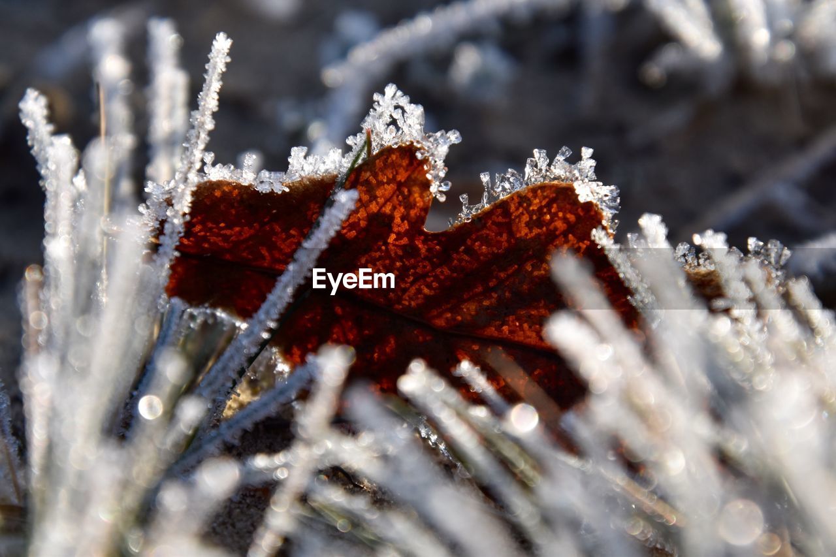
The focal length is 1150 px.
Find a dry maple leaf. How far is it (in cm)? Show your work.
Position in the image: (428, 270)
Edge pixels: (181, 246), (626, 296)
Size in the image = sqrt((626 - 181)**2 + (296 - 246)**2) = 448 px
True size ~ 5.0 cm
Depth = focal length * true size / size in the image = 1150 * 5.0 / 448 = 12.8 cm
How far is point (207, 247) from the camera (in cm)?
12.9
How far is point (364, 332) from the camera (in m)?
0.132
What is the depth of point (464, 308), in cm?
12.9
